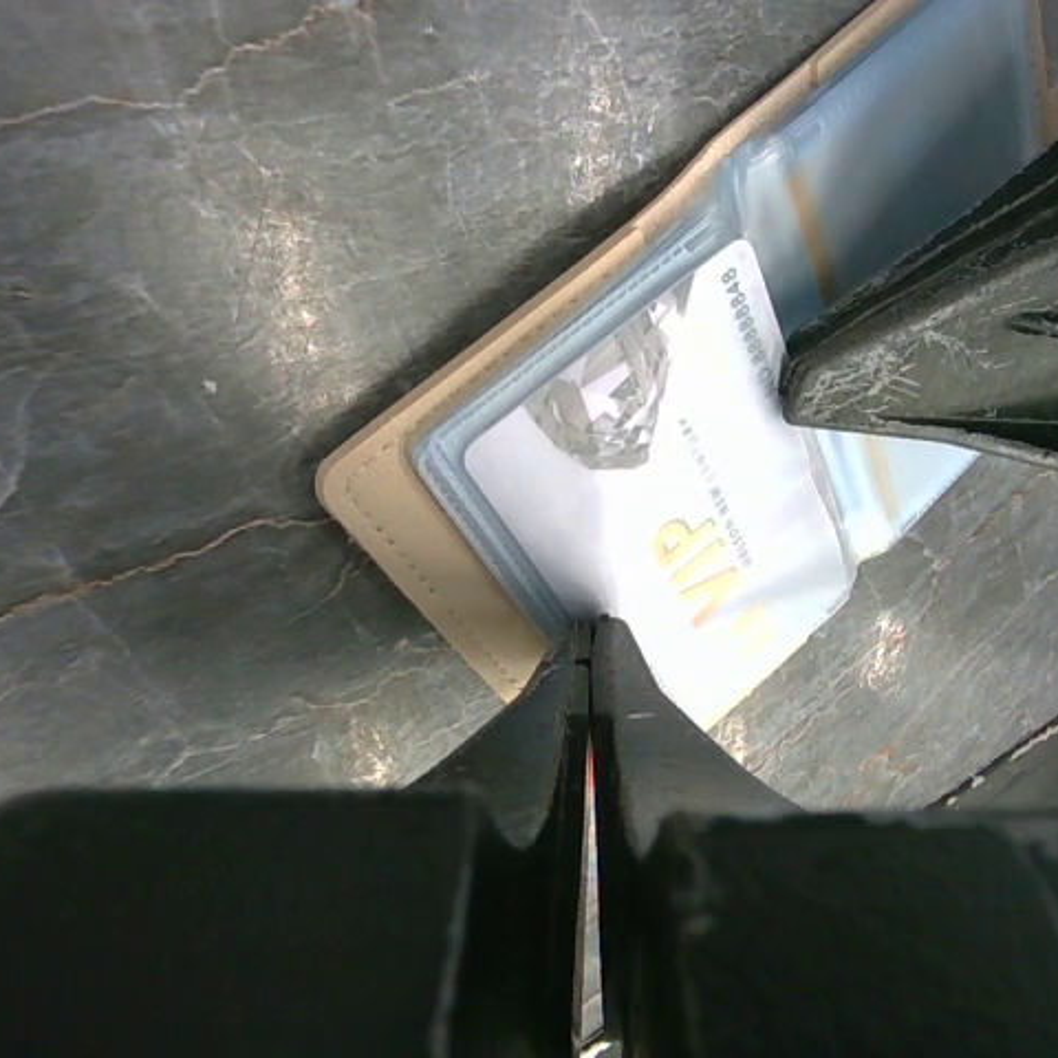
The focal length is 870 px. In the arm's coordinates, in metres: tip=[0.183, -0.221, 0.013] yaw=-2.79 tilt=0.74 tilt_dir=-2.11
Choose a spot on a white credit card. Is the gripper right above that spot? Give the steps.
White credit card: pixel (649, 479)
Spot straight below the gripper: (565, 627)
Gap right in the picture ≈ 0.010 m
Gap up in the picture ≈ 0.029 m
Picture right, in the arm's axes = (cos(yaw), sin(yaw)) = (cos(-2.79), sin(-2.79)) = (-0.939, -0.344)
Picture up, in the arm's axes = (-sin(yaw), cos(yaw)) = (0.344, -0.939)
Move = gap right · picture right + gap up · picture up = 0.010 · (-0.939, -0.344) + 0.029 · (0.344, -0.939) = (0.001, -0.031) m
New position = tip + move = (0.183, -0.221) + (0.001, -0.031) = (0.184, -0.252) m
Distance to move = √(0.001² + (-0.031)²) = 0.031 m
Lined up (within 0.02 m)? 0.031 ≥ 0.02, so no
